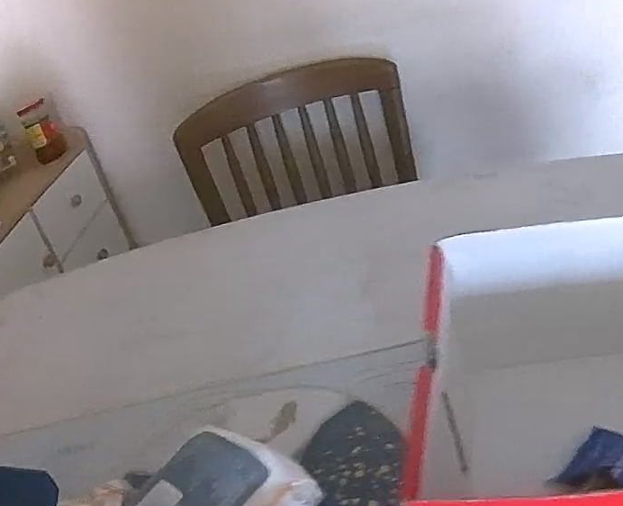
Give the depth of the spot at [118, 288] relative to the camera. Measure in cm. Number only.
77.7
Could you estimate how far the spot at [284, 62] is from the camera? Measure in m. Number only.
1.336
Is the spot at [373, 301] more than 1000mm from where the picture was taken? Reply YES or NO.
NO
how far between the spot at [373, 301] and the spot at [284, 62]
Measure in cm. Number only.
87.7
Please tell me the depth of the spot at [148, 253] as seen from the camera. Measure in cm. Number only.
82.9
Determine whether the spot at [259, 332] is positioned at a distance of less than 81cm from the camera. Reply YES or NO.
YES
